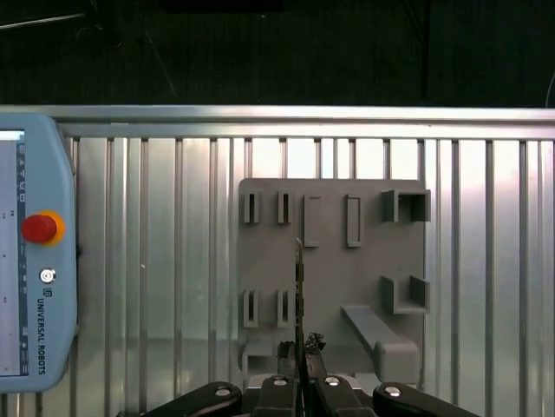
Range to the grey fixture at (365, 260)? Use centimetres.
38.4 cm
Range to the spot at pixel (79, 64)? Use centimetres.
118.5 cm
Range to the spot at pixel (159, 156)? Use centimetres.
39.3 cm
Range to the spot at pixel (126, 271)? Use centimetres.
39.0 cm
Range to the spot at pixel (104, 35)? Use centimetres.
118.7 cm
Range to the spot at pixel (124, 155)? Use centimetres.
39.2 cm
